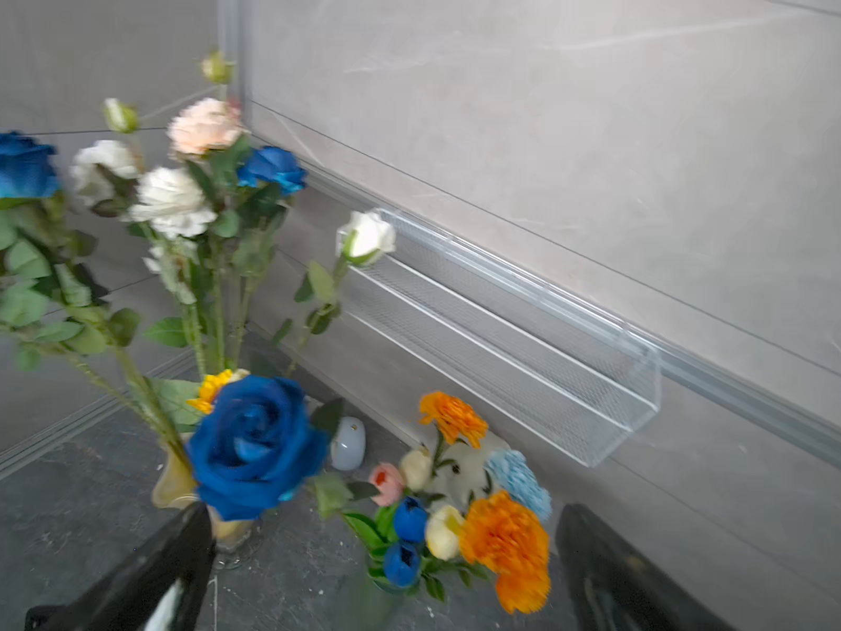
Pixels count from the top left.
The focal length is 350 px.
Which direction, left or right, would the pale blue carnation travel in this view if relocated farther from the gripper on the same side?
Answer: right
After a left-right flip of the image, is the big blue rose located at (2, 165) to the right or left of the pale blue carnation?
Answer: right
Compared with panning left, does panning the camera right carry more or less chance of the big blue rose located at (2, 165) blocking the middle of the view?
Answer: less
